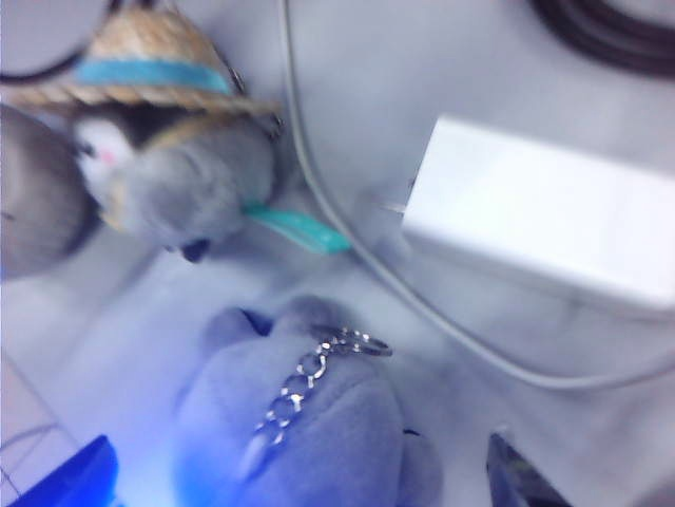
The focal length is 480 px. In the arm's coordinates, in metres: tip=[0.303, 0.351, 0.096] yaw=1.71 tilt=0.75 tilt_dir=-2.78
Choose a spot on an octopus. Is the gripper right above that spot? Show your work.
Octopus: at (316, 445)
Going straight down, the gripper lands at: (313, 428)
Gap right in the image ≈ 0.001 m
Gap up in the image ≈ -0.003 m
Image right, in the arm's axes = (cos(yaw), sin(yaw)) = (cos(1.71), sin(1.71)) = (-0.139, 0.990)
Image up, in the arm's axes = (-sin(yaw), cos(yaw)) = (-0.990, -0.139)
Move = gap right · image right + gap up · image up = 0.001 · (-0.139, 0.990) + (-0.003) · (-0.990, -0.139) = (0.003, 0.001) m
New position = tip + move = (0.303, 0.351) + (0.003, 0.001) = (0.306, 0.352) m
Distance to move = √(0.003² + 0.001²) = 0.003 m
Lined up (within 0.02 m)? 0.003 < 0.02, so yes
